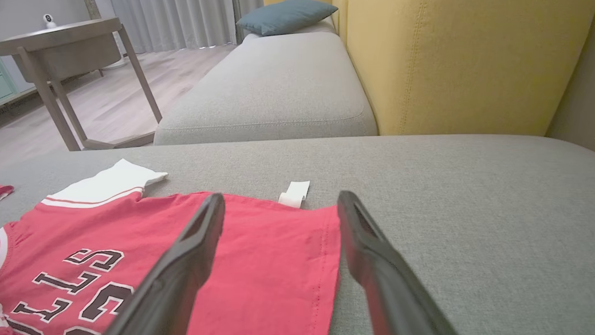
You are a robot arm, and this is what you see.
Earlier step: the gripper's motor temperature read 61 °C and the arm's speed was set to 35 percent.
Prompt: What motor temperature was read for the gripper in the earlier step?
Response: The gripper's motor temperature read 61 °C.

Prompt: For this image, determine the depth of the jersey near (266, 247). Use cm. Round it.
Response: 26 cm

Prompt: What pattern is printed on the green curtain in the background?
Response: The curtain in the background is grey or whitish, not green.

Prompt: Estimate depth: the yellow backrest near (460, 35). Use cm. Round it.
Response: 49 cm

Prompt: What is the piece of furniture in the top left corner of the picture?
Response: It is a small table with slanted legs.

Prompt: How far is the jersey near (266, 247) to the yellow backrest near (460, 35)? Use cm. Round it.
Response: 48 cm

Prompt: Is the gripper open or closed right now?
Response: It is open.

